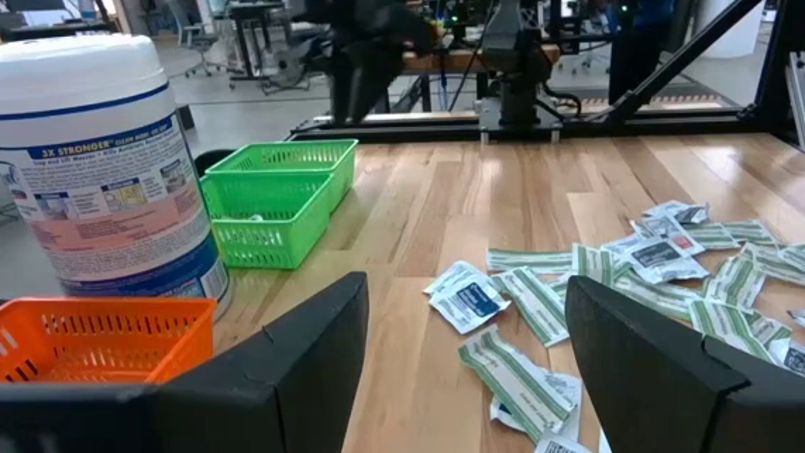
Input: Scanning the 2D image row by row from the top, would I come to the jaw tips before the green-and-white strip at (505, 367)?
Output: Yes
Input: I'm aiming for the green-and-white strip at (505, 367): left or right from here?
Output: Right
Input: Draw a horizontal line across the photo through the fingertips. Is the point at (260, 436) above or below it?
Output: Below
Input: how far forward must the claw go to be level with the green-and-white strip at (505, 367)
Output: About 6.1 inches
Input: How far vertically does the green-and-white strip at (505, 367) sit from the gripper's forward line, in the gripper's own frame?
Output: Down 5.5 inches
